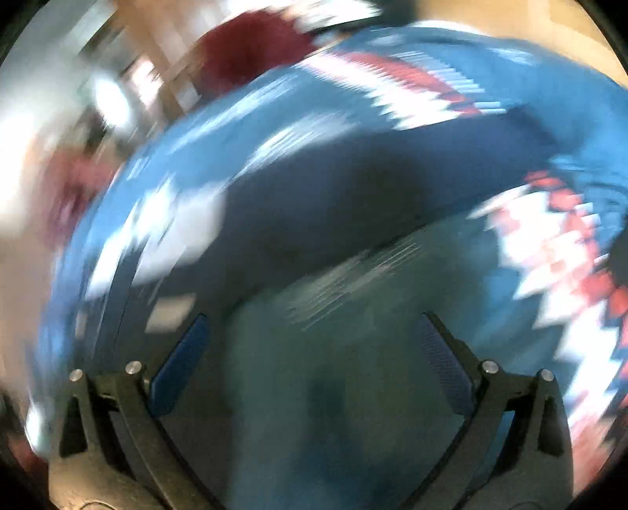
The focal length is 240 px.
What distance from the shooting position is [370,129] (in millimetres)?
303

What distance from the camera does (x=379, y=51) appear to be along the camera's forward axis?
21.15 inches

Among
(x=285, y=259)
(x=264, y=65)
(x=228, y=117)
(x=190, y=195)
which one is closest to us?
(x=285, y=259)

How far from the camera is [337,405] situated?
14.1cm

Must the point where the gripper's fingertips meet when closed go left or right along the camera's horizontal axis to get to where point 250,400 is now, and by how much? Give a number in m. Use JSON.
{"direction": "left", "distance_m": 0.051}

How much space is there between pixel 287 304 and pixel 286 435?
4.39 inches

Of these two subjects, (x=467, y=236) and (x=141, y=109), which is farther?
(x=141, y=109)

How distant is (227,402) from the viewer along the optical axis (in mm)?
172

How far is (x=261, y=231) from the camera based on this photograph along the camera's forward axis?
266mm

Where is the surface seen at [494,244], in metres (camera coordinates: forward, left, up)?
(0.162, -0.158, 0.004)

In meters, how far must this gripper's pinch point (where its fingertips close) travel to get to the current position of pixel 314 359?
0.061

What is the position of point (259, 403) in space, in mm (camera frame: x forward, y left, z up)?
(163, 41, -126)

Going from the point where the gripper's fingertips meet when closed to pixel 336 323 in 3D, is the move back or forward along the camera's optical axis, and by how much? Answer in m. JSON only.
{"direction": "forward", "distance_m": 0.050}

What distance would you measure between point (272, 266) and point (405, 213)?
0.137 metres

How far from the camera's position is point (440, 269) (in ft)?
0.560

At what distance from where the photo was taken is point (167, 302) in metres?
0.257

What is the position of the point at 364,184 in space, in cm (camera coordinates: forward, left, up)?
(24.8, -5.8, 6.9)

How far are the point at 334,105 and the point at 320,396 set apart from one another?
446 mm

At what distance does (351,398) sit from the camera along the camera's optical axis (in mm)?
143

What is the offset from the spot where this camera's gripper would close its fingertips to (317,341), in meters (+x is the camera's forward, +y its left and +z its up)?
(0.046, -0.005, -0.035)

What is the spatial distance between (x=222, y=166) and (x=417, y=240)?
38.4 cm

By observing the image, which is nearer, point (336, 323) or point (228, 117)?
point (336, 323)

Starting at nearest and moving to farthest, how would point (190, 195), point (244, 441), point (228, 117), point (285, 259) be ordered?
point (244, 441), point (285, 259), point (190, 195), point (228, 117)

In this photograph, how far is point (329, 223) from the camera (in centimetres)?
23.7

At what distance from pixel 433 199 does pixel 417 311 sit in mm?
112

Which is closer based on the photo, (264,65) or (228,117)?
(228,117)

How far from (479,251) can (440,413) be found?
5.14 inches
